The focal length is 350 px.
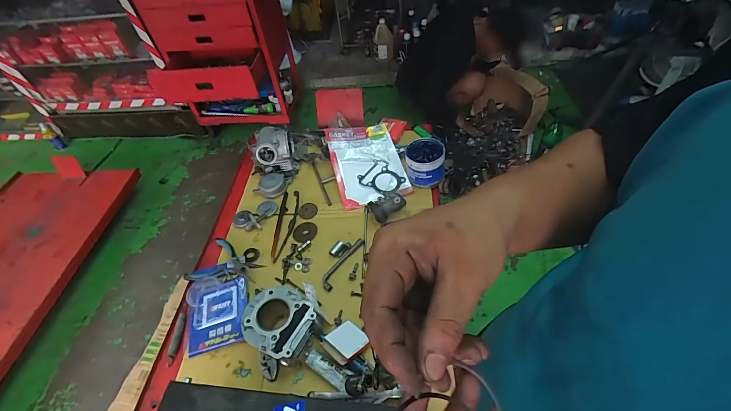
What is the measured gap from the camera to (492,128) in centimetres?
217.8

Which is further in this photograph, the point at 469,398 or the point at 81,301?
the point at 81,301

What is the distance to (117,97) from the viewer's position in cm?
222.2

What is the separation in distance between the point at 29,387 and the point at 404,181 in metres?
1.637

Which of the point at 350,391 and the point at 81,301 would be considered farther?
the point at 81,301

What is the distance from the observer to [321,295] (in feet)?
2.488

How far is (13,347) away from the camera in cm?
132.5

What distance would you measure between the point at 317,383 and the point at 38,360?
1444 millimetres

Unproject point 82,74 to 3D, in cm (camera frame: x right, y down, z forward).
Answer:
(-181.3, -84.2, 221.5)

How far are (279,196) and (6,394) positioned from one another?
135.0 cm

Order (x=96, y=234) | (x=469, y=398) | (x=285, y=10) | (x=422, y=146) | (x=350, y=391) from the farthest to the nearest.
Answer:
(x=285, y=10), (x=96, y=234), (x=422, y=146), (x=350, y=391), (x=469, y=398)

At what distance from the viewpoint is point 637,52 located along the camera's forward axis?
1.350m

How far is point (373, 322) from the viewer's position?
0.190 m

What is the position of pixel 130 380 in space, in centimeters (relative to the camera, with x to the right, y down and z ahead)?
(-91.4, 68.2, 134.7)

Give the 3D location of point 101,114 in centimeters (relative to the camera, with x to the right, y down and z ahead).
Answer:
(-176.7, -61.2, 231.6)

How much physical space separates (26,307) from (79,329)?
0.738 feet

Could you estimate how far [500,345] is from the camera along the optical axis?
0.309 m

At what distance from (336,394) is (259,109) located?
1964mm

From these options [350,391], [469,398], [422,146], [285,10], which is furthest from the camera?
[285,10]

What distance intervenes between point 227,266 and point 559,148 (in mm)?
726

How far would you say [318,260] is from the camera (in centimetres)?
82.0

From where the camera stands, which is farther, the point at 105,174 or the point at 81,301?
the point at 105,174

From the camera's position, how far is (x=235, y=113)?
2.219 metres
